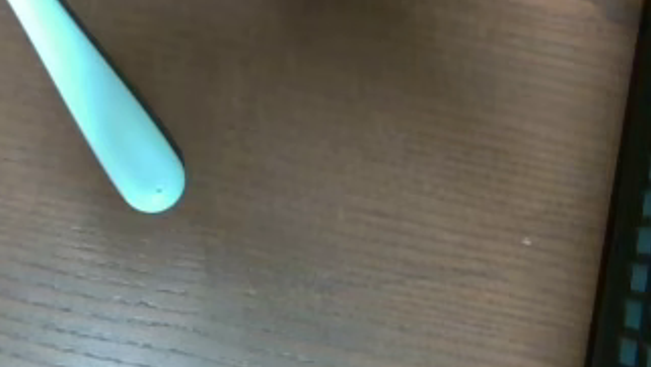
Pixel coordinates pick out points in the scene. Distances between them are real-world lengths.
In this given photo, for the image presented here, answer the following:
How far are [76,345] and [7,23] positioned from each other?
0.11 m

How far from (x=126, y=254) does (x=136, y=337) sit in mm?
29

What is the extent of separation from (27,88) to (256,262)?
0.316ft

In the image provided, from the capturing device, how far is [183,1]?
0.734ft

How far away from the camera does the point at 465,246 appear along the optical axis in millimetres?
239

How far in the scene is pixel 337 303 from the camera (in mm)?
229

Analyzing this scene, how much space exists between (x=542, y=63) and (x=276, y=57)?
0.313 ft

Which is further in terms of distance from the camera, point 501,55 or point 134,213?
point 501,55

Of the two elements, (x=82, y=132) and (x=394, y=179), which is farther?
(x=394, y=179)

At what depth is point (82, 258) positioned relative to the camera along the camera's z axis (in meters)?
0.21

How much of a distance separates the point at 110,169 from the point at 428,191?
0.360ft

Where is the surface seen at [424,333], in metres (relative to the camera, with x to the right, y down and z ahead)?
(0.035, 0.053, 0.235)

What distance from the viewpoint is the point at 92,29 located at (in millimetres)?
218

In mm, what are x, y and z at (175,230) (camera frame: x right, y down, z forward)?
(-51, 16, 220)

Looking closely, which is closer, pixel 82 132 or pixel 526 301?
pixel 82 132

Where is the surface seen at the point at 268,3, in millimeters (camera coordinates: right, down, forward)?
(-20, -61, 229)

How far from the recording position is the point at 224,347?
0.22 m

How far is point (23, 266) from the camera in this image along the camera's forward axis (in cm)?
20.9

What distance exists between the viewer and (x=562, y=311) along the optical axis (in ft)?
0.80

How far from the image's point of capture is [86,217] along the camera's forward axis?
0.21 meters

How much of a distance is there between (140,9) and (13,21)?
1.66 inches
